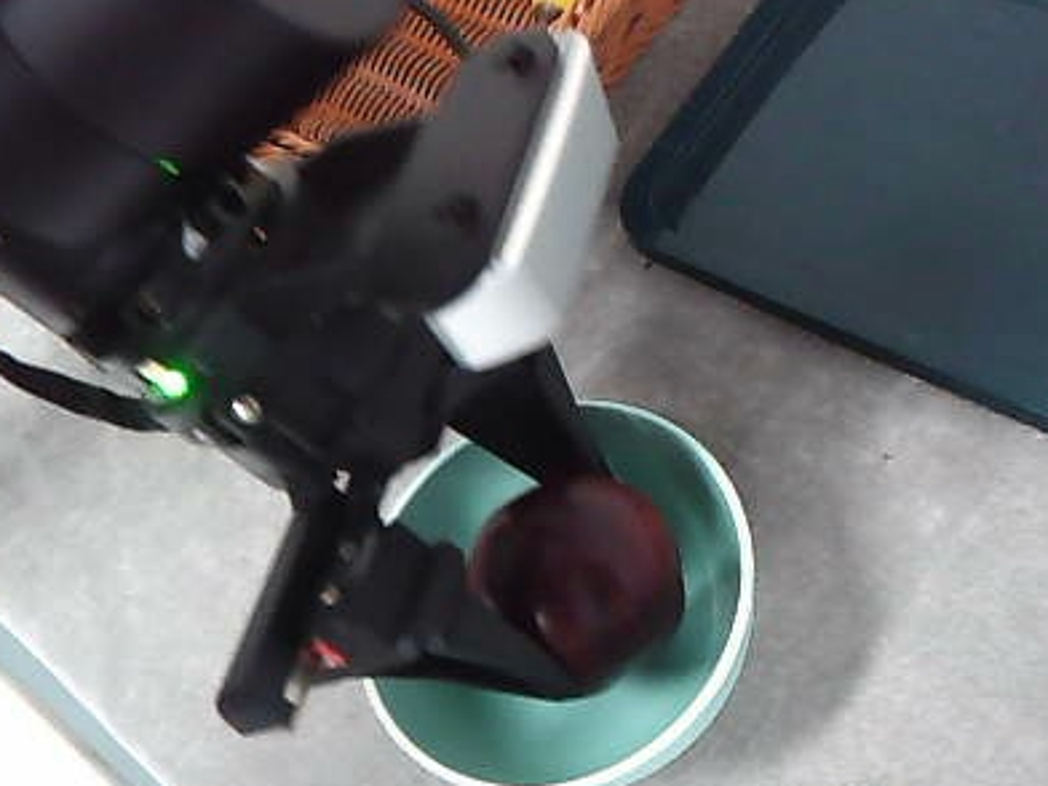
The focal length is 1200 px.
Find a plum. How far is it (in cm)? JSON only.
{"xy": [578, 562], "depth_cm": 31.5}
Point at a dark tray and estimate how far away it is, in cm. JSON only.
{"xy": [1030, 167], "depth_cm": 39.0}
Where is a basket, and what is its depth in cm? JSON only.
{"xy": [394, 81], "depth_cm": 51.9}
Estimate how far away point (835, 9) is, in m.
0.447
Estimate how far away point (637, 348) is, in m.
0.426
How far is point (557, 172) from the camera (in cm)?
21.7
